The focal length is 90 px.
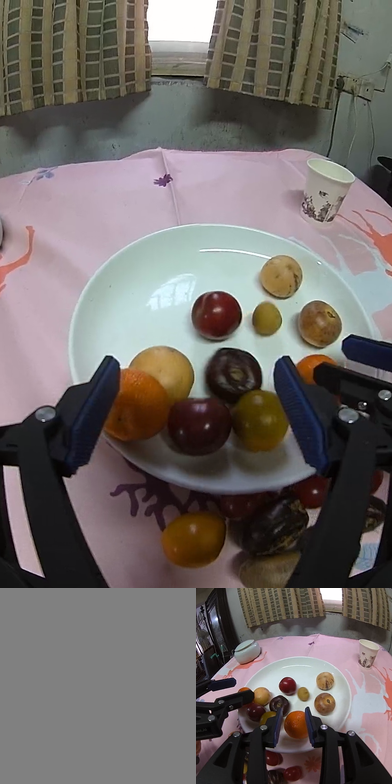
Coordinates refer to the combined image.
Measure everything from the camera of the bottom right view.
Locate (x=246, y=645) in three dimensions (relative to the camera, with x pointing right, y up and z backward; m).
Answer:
(-0.214, 0.180, -0.348)

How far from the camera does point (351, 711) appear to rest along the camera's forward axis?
16.3 centimetres

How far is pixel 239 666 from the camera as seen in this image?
389mm

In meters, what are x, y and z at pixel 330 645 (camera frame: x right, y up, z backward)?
(0.156, 0.177, -0.352)

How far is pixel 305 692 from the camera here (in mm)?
192

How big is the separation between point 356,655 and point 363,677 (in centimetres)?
12.2

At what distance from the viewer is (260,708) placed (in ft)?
0.55

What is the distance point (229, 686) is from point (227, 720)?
128 millimetres

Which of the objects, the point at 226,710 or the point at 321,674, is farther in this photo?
the point at 321,674

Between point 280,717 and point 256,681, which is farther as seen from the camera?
point 256,681

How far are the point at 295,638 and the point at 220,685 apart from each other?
0.45 m

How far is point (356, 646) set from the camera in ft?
1.05

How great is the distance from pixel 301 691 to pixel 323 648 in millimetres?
237

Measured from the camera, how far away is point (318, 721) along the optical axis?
0.09 m

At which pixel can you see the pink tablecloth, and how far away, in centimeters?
(370, 708), 14.9 centimeters

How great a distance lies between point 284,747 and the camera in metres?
0.12

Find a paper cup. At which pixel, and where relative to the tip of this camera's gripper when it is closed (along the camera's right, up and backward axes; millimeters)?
(367,656), offset (214, 123, -68)

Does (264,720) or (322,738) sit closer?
(322,738)

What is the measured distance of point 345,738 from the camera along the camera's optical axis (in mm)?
63
